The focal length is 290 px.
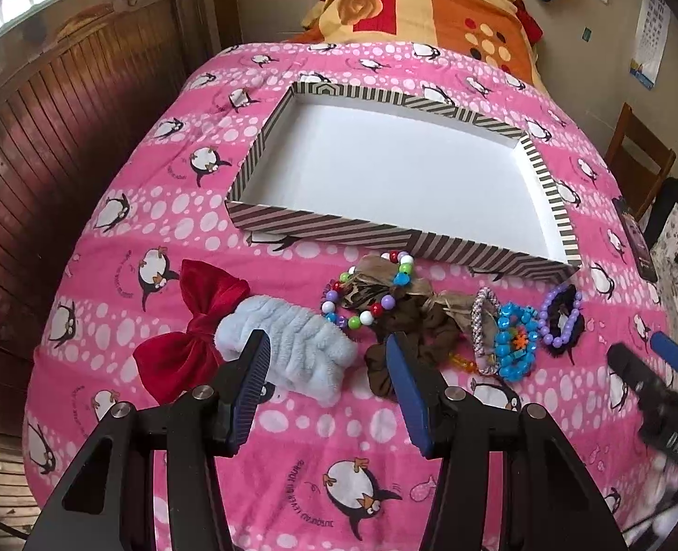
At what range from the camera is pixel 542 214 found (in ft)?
0.90

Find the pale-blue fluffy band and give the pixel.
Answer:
[284,344]

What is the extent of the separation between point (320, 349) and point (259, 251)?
10.7cm

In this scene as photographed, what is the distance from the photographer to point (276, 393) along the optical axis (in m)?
0.18

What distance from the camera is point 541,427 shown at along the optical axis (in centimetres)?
5.9

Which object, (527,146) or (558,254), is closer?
(558,254)

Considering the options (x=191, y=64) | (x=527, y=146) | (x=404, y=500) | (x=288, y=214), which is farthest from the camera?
(x=191, y=64)

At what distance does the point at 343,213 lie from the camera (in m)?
0.25

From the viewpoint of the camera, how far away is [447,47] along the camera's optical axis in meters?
0.41

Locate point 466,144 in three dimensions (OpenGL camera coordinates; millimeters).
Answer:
(170, 170, -325)

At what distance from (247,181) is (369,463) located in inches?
9.69

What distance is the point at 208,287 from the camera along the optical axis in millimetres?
193

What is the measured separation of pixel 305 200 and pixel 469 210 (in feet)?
0.54

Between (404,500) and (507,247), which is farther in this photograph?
(507,247)

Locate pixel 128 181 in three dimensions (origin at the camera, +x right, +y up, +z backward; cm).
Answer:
(-24.3, 10.9, -25.7)

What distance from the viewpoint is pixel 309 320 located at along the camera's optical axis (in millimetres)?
175

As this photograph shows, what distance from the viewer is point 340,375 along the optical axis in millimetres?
167

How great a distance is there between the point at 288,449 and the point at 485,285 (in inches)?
8.10
